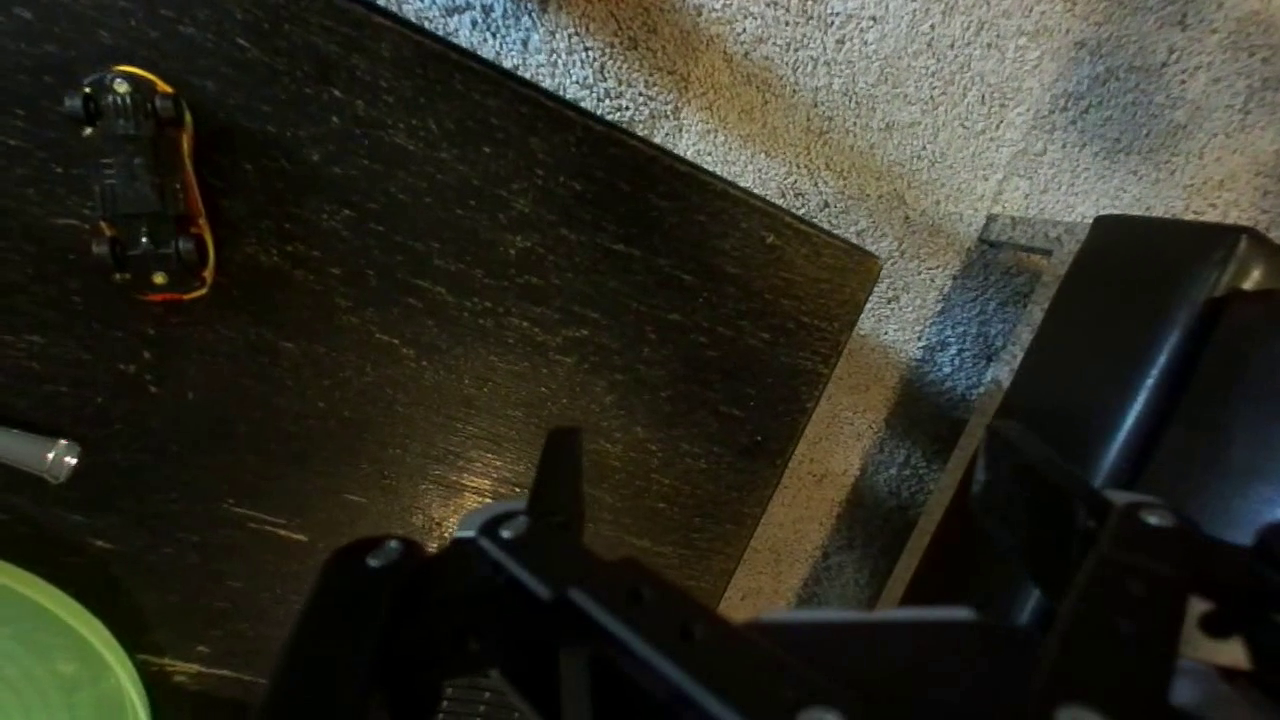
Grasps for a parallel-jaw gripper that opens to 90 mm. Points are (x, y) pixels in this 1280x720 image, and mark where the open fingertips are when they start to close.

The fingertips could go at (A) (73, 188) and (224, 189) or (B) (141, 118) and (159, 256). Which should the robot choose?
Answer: A

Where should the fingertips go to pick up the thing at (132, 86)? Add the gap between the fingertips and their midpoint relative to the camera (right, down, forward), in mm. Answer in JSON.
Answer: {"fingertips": [[62, 192], [234, 185]], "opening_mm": 52, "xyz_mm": [-167, -59, 247]}

